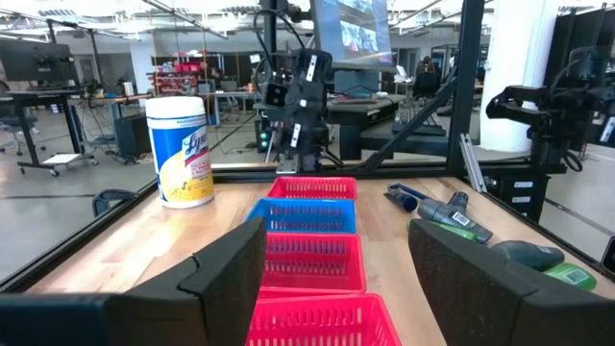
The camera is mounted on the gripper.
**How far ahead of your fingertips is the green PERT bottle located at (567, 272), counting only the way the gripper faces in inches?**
7.5

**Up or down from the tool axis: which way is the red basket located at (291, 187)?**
down

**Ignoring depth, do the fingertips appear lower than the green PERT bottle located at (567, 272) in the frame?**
no

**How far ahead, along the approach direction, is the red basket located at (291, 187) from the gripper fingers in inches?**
15.4

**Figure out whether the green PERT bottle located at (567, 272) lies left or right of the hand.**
right

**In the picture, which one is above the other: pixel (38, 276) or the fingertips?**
the fingertips

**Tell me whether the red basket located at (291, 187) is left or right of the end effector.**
left

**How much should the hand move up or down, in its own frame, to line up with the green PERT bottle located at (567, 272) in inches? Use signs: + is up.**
-6.4

